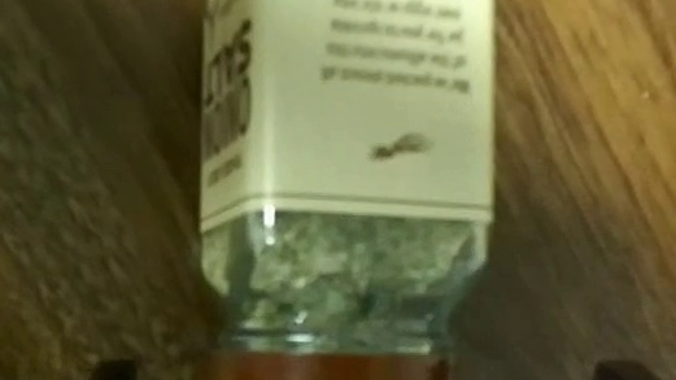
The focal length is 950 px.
Can you tell how much farther the camera is from the spot at (x=606, y=230) than from the spot at (x=269, y=214)? -> 7.4 centimeters
The spot at (x=605, y=103) vs the spot at (x=177, y=113), which is nearer the lens? -> the spot at (x=177, y=113)
At what distance from the camera does the spot at (x=108, y=204) appear? -> 18.0 centimeters
